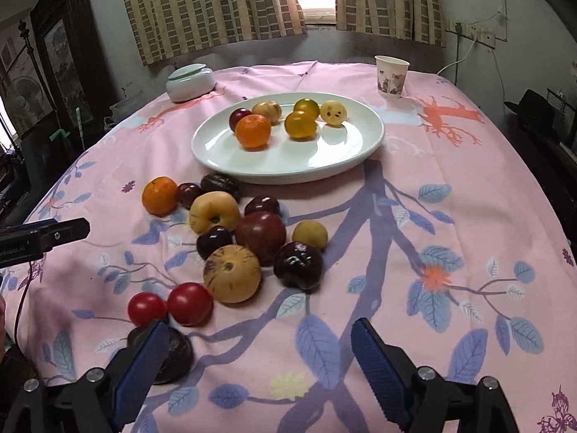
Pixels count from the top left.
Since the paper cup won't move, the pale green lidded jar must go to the right in the image to meet it.
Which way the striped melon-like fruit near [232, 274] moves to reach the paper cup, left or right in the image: right.
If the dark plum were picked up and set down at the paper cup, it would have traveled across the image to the right.
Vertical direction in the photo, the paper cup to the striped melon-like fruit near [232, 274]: down.
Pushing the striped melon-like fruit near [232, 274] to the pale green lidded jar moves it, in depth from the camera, farther
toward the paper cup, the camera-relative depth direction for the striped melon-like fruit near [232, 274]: farther
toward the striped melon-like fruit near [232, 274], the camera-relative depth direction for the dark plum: closer
